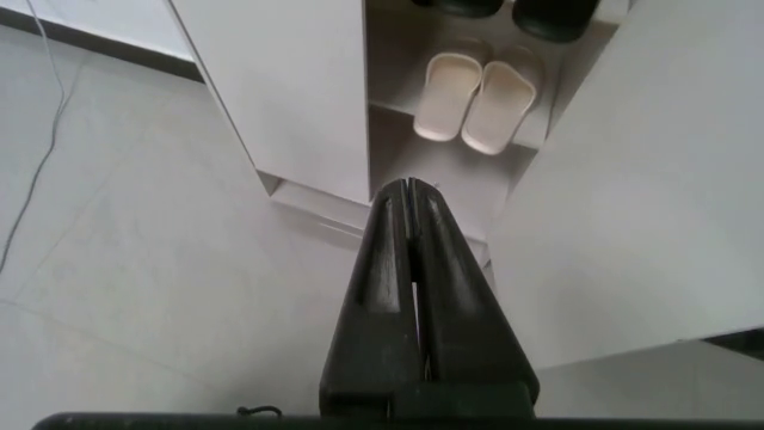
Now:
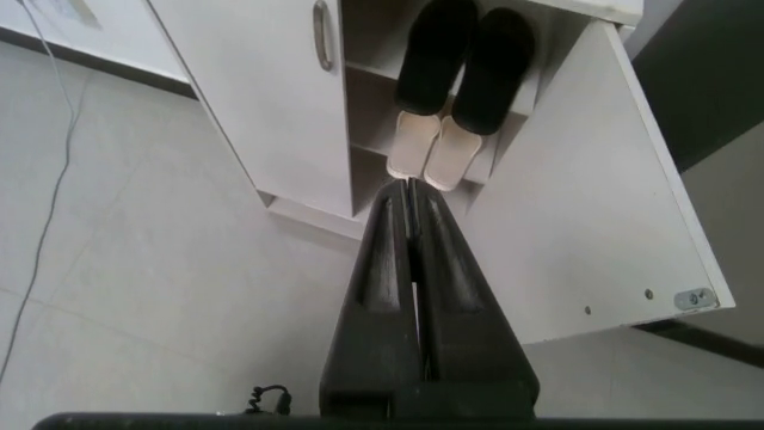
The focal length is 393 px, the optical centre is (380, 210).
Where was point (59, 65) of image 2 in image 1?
[52, 45]
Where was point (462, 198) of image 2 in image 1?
[503, 176]
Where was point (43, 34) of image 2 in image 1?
[36, 10]
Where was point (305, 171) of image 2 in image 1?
[312, 134]
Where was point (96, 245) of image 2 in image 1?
[74, 236]
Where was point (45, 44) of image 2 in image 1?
[38, 22]
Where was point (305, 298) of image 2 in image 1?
[311, 301]
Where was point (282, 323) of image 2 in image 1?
[283, 330]
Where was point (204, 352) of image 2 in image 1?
[188, 364]
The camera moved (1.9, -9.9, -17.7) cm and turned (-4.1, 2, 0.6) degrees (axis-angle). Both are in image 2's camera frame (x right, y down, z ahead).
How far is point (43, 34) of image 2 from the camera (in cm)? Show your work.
Same point in image 1: (36, 10)
Lens distortion: small
Without the rotation = (36, 10) rotated by (4.1, -2, -0.6) degrees = (-6, -30)
Disparity in y = -30 - 34 = -64 px
Pixels from centre = -30 - 210 = -240 px
Depth = (focal length · move down - pixels from centre · move ahead) / disparity = (393 · (-9.9) - (-240) · (-17.7)) / (-64) = (-3890.7 - 4248) / (-64) = -8138.7 / (-64) = 127.2 cm
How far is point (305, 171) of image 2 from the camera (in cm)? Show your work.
Same point in image 1: (312, 134)
Lens distortion: small
Without the rotation = (312, 134) rotated by (4.1, -2, -0.6) degrees = (296, 105)
Disparity in y = 105 - 171 = -66 px
Pixels from centre = 105 - 210 = -105 px
Depth = (focal length · move down - pixels from centre · move ahead) / disparity = (393 · (-9.9) - (-105) · (-17.7)) / (-66) = (-3890.7 - 1858.5) / (-66) = -5749.2 / (-66) = 87.1 cm
